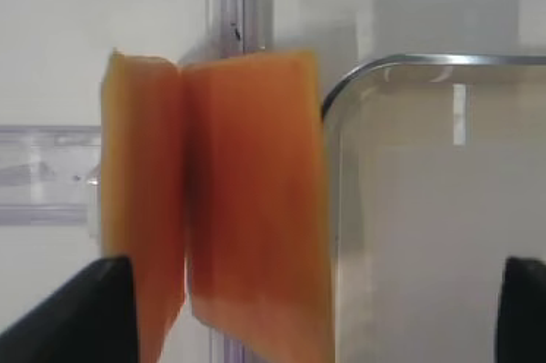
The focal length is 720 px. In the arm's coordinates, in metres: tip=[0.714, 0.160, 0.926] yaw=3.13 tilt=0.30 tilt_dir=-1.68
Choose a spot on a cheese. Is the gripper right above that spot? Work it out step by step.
Cheese: pixel (226, 196)
Spot straight below the gripper: (309, 224)
Error right in the picture ≈ -0.022 m
Error up in the picture ≈ 0.000 m
Picture right, in the arm's axes = (cos(yaw), sin(yaw)) = (cos(3.13), sin(3.13)) = (-1.000, 0.012)
Picture up, in the arm's axes = (-sin(yaw), cos(yaw)) = (-0.012, -1.000)
Move = error right * picture right + error up * picture up = -0.022 * (-1.000, 0.012) + 0.000 * (-0.012, -1.000) = (0.022, 0.000) m
Goal = tip + move = (0.714, 0.160) + (0.022, 0.000) = (0.736, 0.160) m
Length of the move = sqrt(0.022^2 + 0.000^2) = 0.022 m
Lined up (within 0.02 m)? 0.022 >= 0.02, so no
